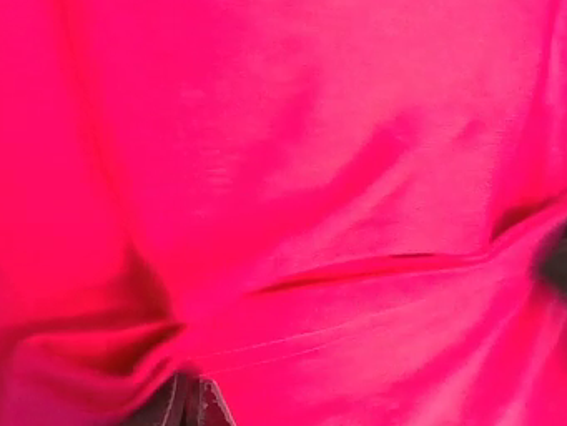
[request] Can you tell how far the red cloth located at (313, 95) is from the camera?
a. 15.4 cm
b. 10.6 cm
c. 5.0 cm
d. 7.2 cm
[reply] a
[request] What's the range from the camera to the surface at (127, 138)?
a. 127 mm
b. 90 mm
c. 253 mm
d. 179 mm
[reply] a
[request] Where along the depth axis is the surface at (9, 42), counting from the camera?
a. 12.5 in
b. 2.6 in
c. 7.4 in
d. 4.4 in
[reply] d
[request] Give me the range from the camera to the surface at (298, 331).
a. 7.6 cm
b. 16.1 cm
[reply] b
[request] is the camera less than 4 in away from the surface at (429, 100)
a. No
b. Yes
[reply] a
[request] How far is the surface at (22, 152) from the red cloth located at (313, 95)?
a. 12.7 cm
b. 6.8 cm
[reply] b
